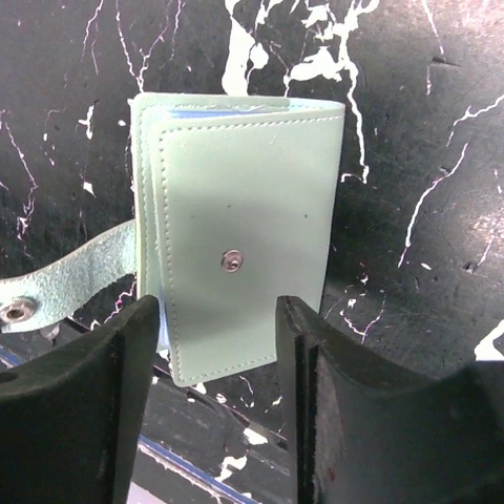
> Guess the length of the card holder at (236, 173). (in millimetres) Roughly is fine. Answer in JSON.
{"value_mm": 107}
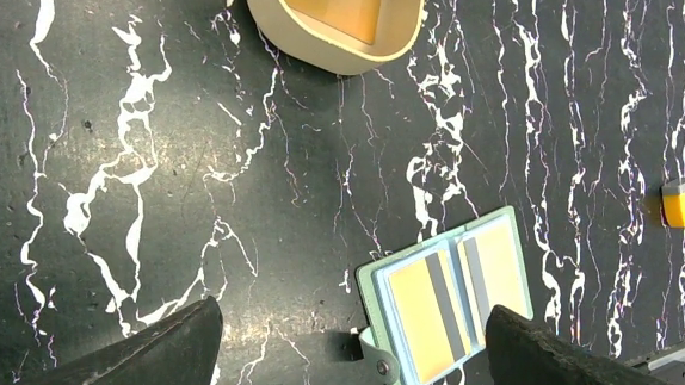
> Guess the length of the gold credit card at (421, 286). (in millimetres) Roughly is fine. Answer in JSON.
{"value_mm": 86}
